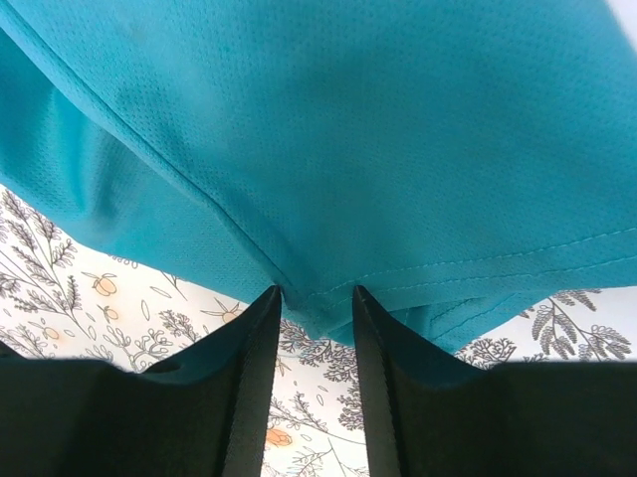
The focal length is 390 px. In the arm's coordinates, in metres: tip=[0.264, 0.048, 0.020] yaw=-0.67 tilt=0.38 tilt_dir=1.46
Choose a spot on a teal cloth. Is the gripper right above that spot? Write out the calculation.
Teal cloth: pixel (432, 153)
Spot straight below the gripper: (315, 293)
Gap right in the image ~ 0.035 m
Gap up in the image ~ 0.062 m
Image right, in the arm's axes = (cos(yaw), sin(yaw)) = (cos(-0.67), sin(-0.67)) = (0.784, -0.621)
Image up, in the arm's axes = (-sin(yaw), cos(yaw)) = (0.621, 0.784)
Move = gap right * image right + gap up * image up = 0.035 * (0.784, -0.621) + 0.062 * (0.621, 0.784) = (0.066, 0.027) m
Target = tip + move = (0.264, 0.048) + (0.066, 0.027) = (0.330, 0.075) m
Distance to move = sqrt(0.066**2 + 0.027**2) = 0.071 m
Lined up (within 0.02 m)? 0.071 >= 0.02, so no
